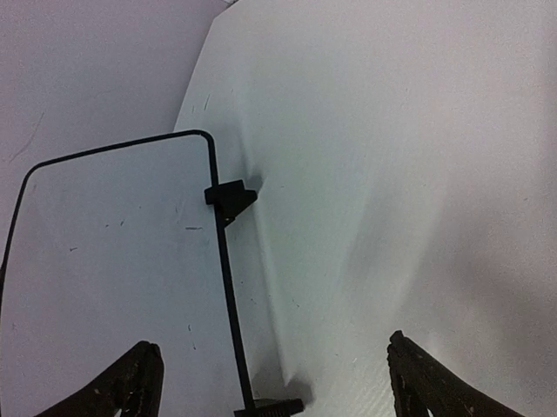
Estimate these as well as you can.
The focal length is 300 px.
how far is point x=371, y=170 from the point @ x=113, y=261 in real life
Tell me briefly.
Approximately 18.5 centimetres.
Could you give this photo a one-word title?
Panel
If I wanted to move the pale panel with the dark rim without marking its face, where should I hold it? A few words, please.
By its dark rim
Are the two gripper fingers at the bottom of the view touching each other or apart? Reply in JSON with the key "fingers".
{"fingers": "apart"}
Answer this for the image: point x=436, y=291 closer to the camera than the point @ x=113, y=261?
Yep.
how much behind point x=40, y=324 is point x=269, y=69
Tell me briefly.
Point x=269, y=69 is farther by 8.8 centimetres.
